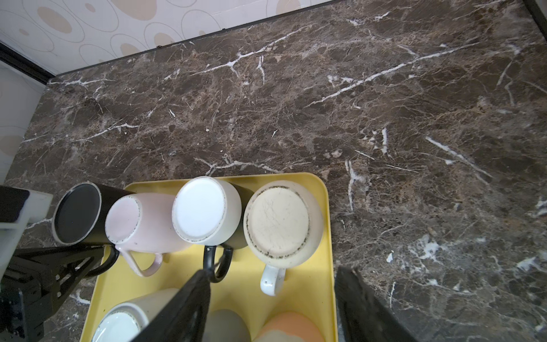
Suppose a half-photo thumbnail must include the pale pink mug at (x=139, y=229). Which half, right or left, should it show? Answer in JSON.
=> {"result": "left"}
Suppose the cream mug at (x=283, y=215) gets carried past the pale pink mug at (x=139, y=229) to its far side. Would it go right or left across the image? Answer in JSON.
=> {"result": "left"}
